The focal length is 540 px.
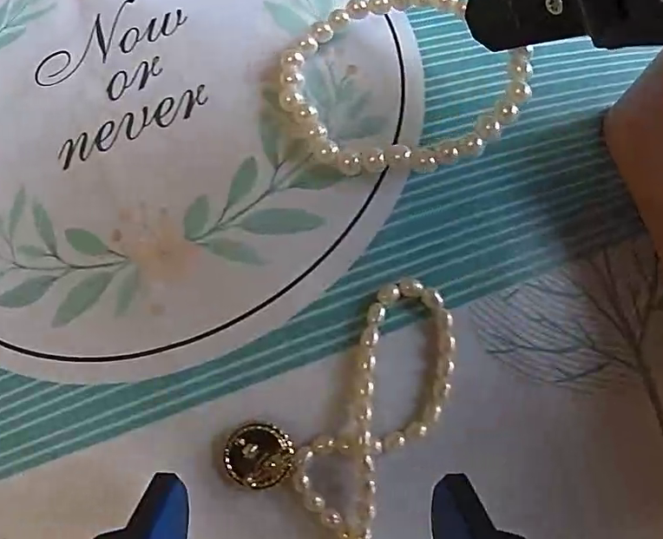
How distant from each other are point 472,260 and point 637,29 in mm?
89

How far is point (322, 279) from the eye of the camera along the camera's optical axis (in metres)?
0.15

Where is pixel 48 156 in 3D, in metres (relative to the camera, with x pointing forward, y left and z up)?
(0.159, 0.094, 0.041)

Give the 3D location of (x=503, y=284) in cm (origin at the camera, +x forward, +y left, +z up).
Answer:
(15.5, -5.2, -0.3)

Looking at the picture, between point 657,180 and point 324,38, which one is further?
point 324,38

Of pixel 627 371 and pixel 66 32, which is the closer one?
pixel 627 371

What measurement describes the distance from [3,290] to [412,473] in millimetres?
137

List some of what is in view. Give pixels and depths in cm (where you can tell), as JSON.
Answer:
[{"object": "long pearl necklace", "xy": [367, 455]}, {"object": "round pearl bracelet", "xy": [331, 129]}, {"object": "gold round brooch", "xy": [256, 455], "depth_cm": 13.5}]

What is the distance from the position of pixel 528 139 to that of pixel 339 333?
0.305 feet

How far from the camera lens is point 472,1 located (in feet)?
0.45

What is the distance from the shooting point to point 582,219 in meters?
0.16

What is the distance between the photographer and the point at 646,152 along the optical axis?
0.15 m

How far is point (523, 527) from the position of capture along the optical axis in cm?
13.7

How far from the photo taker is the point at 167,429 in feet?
0.46

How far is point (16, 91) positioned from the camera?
0.17 meters

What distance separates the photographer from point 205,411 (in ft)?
0.46

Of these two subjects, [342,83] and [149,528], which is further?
[342,83]

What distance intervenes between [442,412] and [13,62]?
0.20 metres
